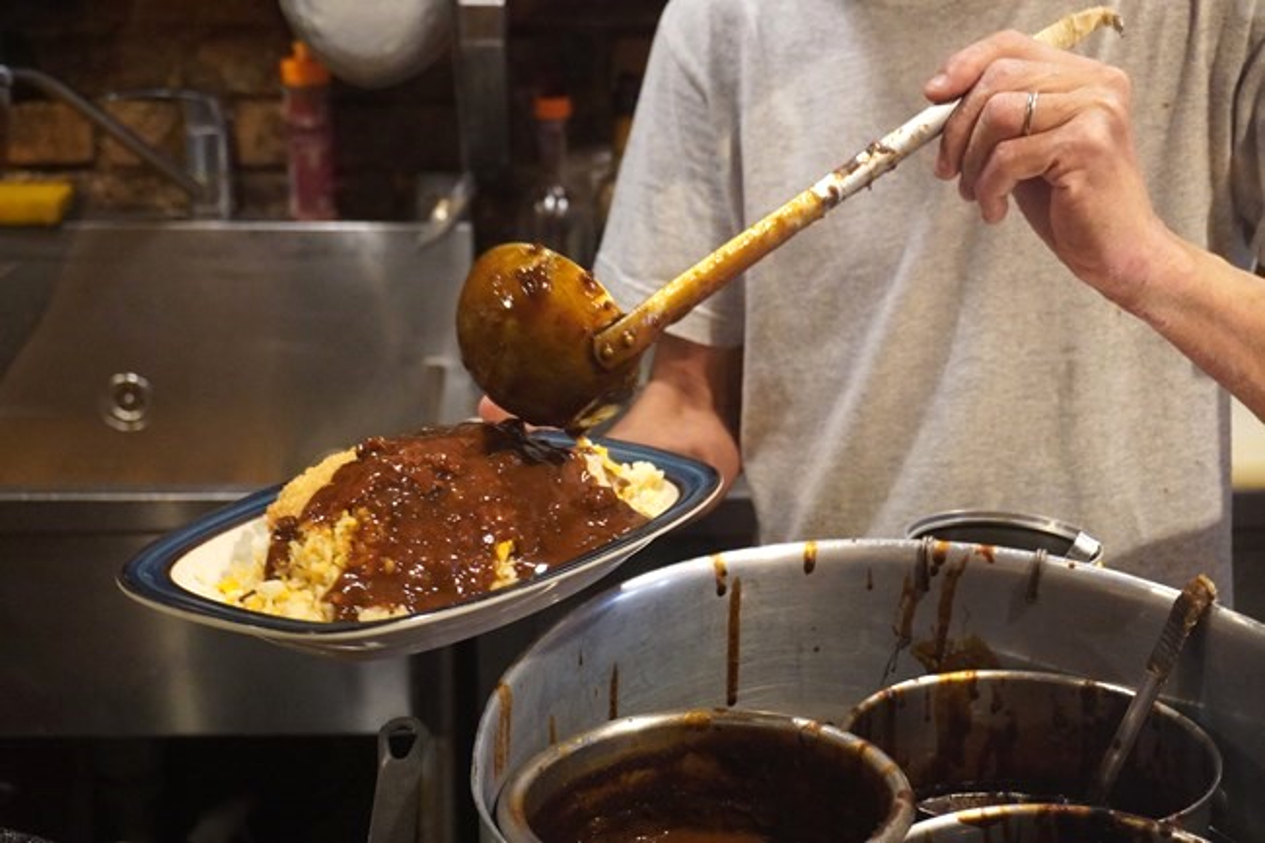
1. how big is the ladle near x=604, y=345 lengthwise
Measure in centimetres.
35.3
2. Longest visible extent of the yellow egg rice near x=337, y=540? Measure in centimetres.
21.7
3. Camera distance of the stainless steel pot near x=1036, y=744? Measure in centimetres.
110.5
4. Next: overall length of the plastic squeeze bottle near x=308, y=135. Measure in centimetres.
15.8
